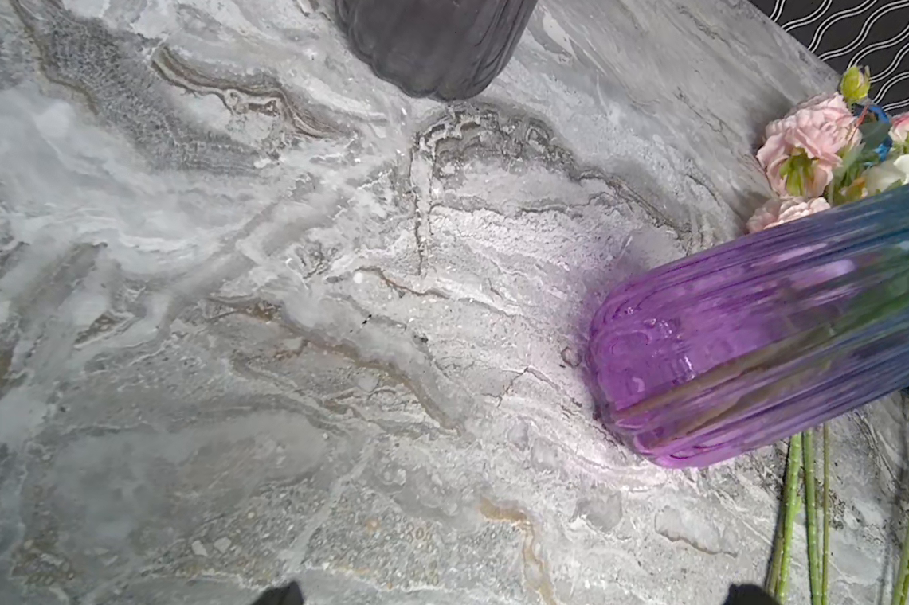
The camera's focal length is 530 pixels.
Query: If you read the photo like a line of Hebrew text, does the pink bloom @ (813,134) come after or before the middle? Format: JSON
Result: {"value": "before"}
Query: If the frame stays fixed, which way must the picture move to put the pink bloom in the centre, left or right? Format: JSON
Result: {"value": "left"}
